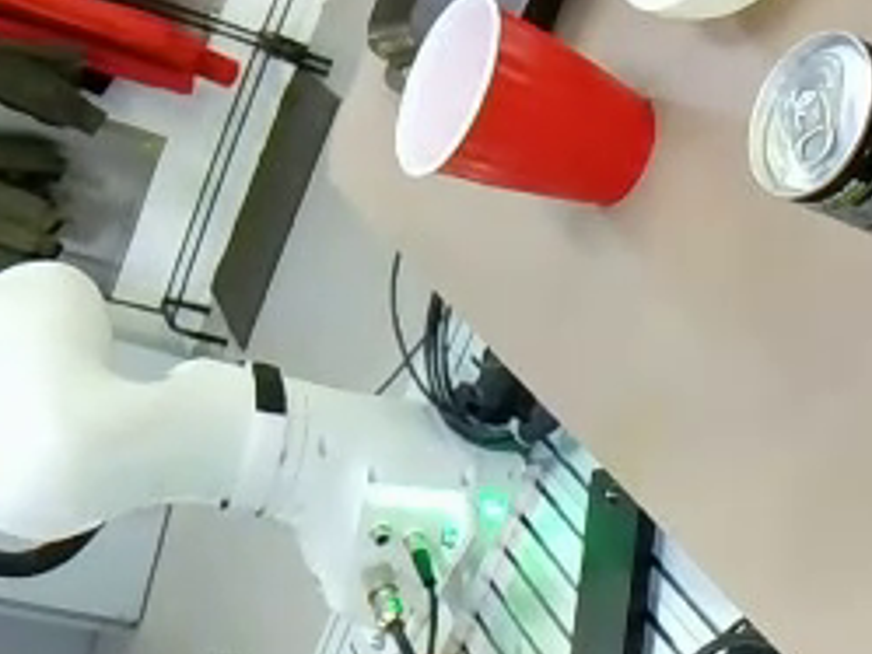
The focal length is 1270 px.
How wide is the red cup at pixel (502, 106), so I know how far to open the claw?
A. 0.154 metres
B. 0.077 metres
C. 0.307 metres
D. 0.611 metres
B
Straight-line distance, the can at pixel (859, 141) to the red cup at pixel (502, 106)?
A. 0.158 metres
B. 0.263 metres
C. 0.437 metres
B
